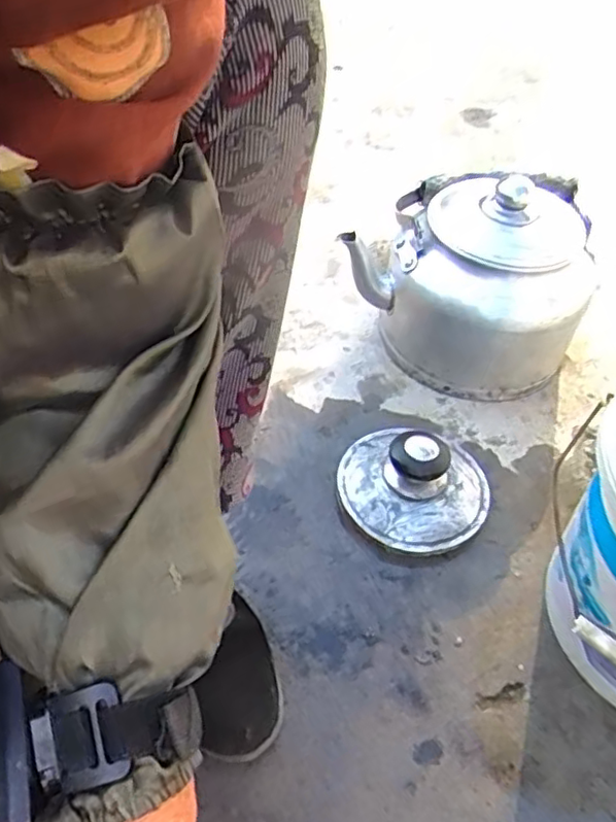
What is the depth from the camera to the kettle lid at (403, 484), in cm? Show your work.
Edge pixels: (336, 491), (491, 492)
Real size across the line of sight ≈ 13.8 cm
Size in the image = √((491 - 336)² + (492 - 491)²) = 155 px
Focal length ≈ 650 px
Distance = focal length · real size / size in the image = 650 · 13.8 / 155 = 57.9 cm
